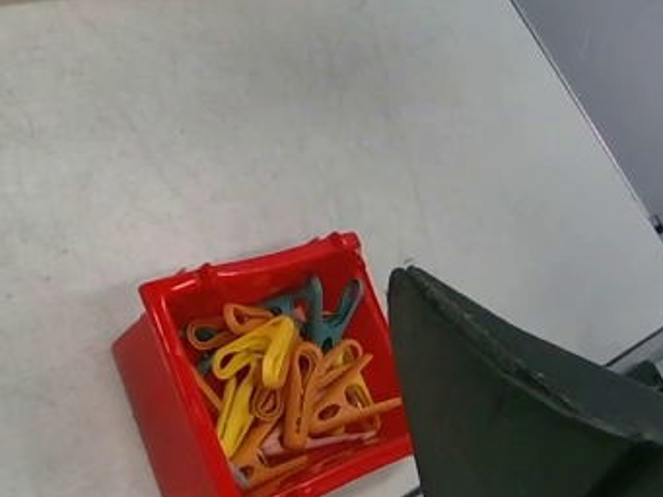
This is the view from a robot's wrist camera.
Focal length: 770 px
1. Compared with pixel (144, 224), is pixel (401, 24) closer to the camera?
Nope.
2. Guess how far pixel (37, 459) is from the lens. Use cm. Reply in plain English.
36.8 centimeters, roughly.
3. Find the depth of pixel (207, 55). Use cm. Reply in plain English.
The depth is 54.1 centimeters.
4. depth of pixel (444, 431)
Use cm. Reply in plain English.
It's roughly 12.1 centimeters from the lens.
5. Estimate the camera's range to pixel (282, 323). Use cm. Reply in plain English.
I'd say 42.7 centimeters.
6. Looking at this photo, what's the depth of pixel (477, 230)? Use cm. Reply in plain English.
It's about 63.3 centimeters away.
